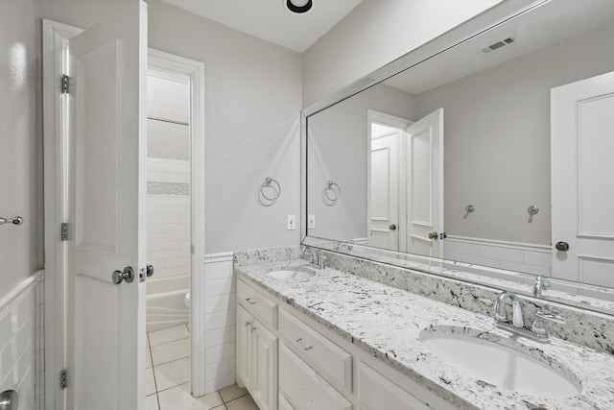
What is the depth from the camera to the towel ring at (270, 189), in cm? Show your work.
Opposite edges: (269, 176), (269, 206)
Real size parallel to the image plane ~ 22.7 cm
Size in pixels = 206 - 176 = 30 px
Focal length ~ 280 px
Distance from the camera = focal length * real size / size in pixels = 280 * 22.7 / 30 = 211.9 cm
